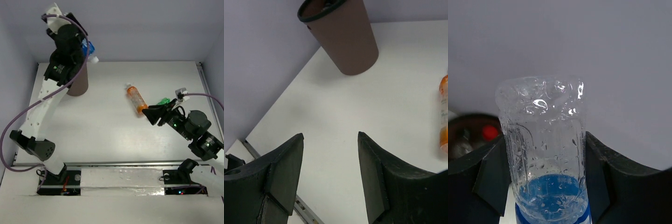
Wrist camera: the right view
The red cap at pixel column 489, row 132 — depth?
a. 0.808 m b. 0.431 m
b.

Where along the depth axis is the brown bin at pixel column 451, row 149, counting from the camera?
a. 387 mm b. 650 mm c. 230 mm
a.

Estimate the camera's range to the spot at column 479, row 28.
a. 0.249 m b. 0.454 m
b.

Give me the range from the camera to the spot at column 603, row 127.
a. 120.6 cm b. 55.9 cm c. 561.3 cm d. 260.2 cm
b.

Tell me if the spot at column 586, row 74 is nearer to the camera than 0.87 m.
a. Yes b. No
a.

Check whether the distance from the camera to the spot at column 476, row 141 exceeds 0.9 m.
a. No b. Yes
a.

